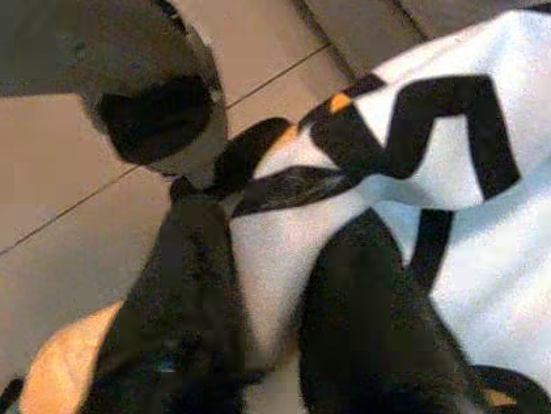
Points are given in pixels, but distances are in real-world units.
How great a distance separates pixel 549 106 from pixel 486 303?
0.039 meters

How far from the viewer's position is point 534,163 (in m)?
0.081

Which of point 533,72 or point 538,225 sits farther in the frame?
point 538,225

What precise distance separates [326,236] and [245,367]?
0.067 ft

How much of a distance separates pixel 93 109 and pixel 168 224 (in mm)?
289

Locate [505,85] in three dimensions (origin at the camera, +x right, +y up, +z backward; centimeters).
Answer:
(3.1, 1.7, -7.5)

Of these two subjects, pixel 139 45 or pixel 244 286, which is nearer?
pixel 244 286

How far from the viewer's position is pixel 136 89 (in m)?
0.326

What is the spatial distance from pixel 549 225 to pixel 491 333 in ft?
0.071

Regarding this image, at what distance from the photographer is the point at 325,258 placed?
2.84 inches

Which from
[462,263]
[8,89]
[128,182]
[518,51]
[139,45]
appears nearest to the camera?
[518,51]

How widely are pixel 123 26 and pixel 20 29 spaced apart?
2.72 inches

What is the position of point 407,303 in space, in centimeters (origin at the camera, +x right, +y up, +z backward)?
(1.5, -1.1, -6.4)

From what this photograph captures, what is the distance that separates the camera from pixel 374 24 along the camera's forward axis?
538mm

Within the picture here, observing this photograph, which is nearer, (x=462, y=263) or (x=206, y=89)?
(x=462, y=263)

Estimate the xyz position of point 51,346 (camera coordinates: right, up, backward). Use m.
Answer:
(-0.043, -0.027, -0.100)

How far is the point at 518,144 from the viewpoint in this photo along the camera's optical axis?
7.9 centimetres

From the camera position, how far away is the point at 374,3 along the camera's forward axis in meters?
0.514

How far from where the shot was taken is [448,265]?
97mm

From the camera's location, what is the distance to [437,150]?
77mm

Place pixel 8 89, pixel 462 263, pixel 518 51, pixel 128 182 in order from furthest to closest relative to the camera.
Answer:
pixel 128 182 > pixel 8 89 > pixel 462 263 > pixel 518 51

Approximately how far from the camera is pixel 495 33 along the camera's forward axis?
7.3cm

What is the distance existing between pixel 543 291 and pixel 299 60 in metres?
0.616
